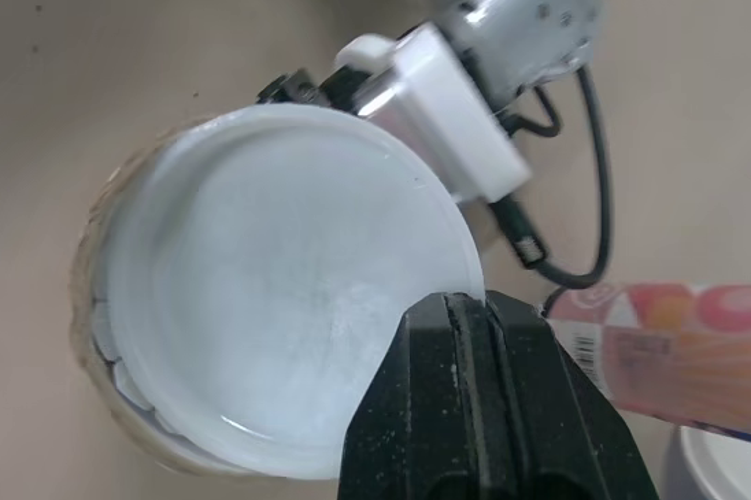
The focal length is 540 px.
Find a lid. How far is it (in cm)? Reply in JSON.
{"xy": [276, 244], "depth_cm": 10.3}
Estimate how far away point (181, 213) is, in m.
0.10
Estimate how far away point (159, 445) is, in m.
0.10
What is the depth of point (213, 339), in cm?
10.4
